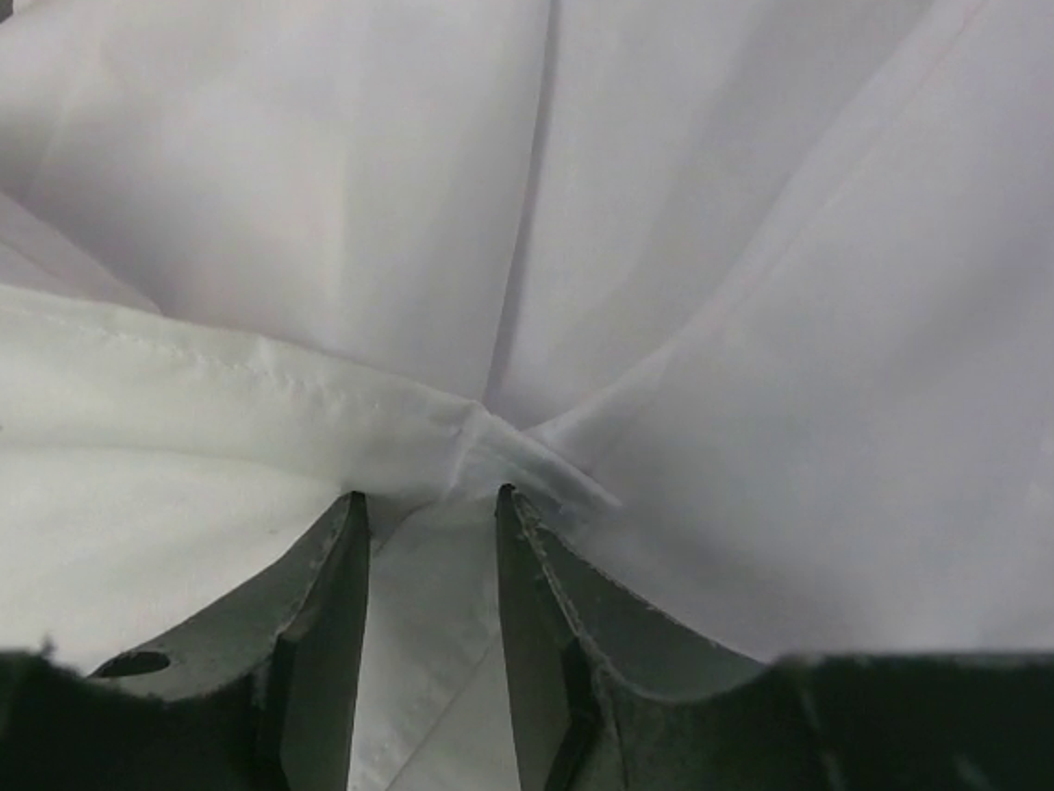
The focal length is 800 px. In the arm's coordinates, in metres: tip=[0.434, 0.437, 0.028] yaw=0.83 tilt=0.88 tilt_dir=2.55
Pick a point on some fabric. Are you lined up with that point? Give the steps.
Fabric: pixel (730, 254)
Spot straight below the gripper: (433, 508)
Offset right in the image ≈ 0.054 m
Offset up in the image ≈ 0.047 m
Image right, in the arm's axes = (cos(yaw), sin(yaw)) = (cos(0.83), sin(0.83)) = (0.675, 0.738)
Image up, in the arm's axes = (-sin(yaw), cos(yaw)) = (-0.738, 0.675)
Move = offset right × image right + offset up × image up = 0.054 × (0.675, 0.738) + 0.047 × (-0.738, 0.675) = (0.002, 0.072) m
Goal = tip + move = (0.434, 0.437) + (0.002, 0.072) = (0.436, 0.509) m
Distance to move = √(0.002² + 0.072²) = 0.072 m
Lined up (within 0.02 m)? 0.072 ≥ 0.02, so no
